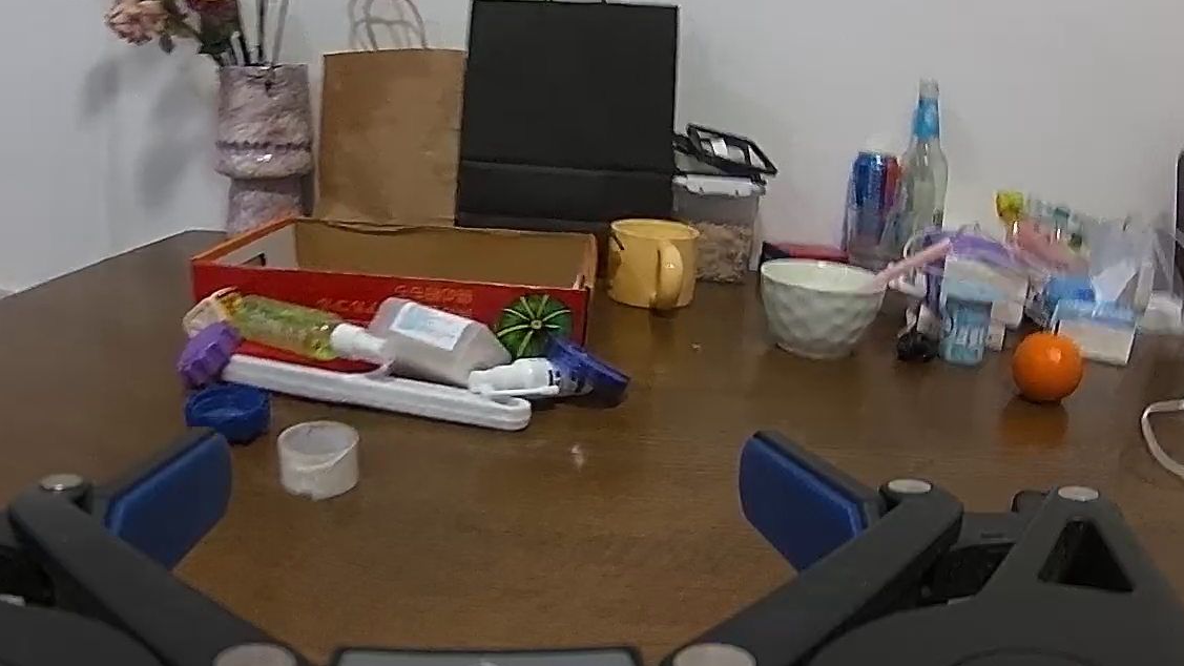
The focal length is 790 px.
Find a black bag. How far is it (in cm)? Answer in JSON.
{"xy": [568, 103], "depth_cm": 90.0}
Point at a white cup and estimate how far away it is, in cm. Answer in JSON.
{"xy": [318, 459], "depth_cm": 40.4}
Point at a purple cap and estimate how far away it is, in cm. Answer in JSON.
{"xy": [207, 351], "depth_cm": 52.4}
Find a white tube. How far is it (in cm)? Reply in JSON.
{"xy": [429, 334], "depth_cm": 52.1}
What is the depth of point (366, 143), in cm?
100.7
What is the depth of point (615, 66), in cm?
88.1
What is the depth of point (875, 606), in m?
0.07
